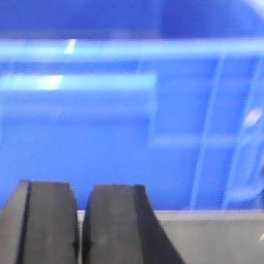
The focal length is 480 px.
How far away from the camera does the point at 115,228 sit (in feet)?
0.329

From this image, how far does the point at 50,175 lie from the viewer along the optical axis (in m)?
0.357

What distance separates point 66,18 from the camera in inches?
28.11

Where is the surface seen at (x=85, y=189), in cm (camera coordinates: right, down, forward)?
(-3.5, 4.4, 36.6)

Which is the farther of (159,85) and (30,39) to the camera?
(30,39)

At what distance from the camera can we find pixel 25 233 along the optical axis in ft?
0.317

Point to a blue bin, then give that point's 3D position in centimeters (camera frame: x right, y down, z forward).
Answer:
[69,93], at (-4.1, -2.5, 31.4)

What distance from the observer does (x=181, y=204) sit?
15.89 inches

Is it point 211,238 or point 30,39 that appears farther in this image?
point 30,39

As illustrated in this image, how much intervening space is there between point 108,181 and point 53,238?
260mm

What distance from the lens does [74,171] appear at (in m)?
0.357

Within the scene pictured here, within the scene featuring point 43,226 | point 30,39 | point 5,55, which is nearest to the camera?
point 43,226

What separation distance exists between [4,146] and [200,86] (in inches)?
5.71

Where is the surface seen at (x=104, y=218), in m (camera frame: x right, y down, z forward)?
(-0.006, 0.019, 0.103)

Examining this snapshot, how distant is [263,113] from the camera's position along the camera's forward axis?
366mm

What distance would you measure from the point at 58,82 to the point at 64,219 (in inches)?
8.48

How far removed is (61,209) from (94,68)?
211 millimetres

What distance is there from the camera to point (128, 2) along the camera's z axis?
709mm
